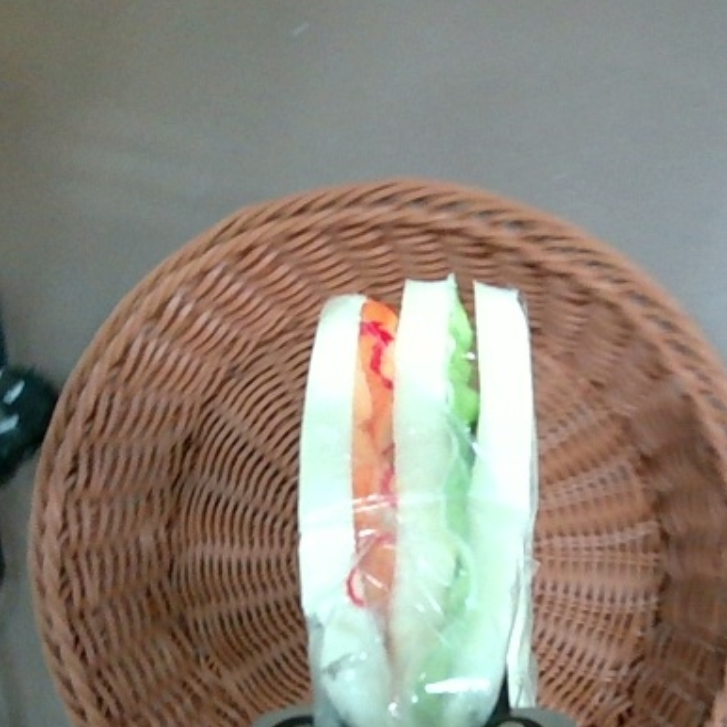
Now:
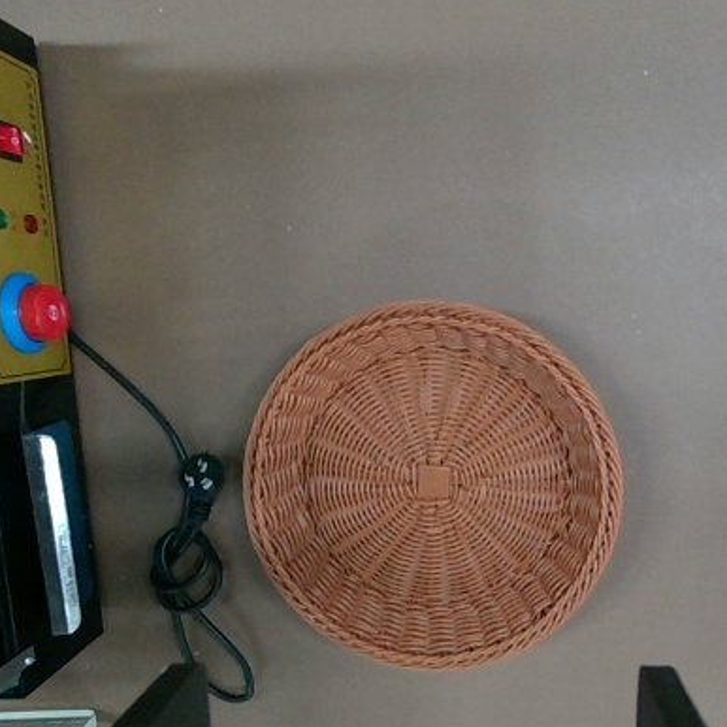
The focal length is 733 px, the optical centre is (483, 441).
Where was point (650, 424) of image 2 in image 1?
out of view
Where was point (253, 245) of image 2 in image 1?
[232, 43]
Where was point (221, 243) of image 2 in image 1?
[180, 24]
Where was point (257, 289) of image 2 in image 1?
[214, 119]
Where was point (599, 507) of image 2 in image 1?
[705, 716]
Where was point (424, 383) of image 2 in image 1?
hidden
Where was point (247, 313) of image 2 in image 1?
[184, 156]
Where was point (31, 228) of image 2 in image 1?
out of view
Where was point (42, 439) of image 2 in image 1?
out of view
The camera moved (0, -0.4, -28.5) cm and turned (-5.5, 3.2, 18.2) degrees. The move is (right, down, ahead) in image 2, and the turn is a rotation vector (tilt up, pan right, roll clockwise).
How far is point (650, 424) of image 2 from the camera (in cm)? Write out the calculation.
Match in image 1: out of view, so can't triangulate
Estimated depth ≈ 60.5 cm
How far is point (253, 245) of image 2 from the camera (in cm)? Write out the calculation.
Match in image 1: (232, 43)
Lens distortion: small
With the camera's turn undone = (232, 43) rotated by (5.5, -3.2, -18.2) degrees = (37, 52)
Shift in x = 37 − 253 = -216 px
Pixels from centre = 37 − 483 = -446 px
Depth = (focal length × move right − pixels from centre × move ahead) ÷ shift = (733 × 0 − (-446) × (-28.5)) ÷ (-216) = (0 − 12711) ÷ (-216) = -12711 ÷ (-216) = 58.8 cm
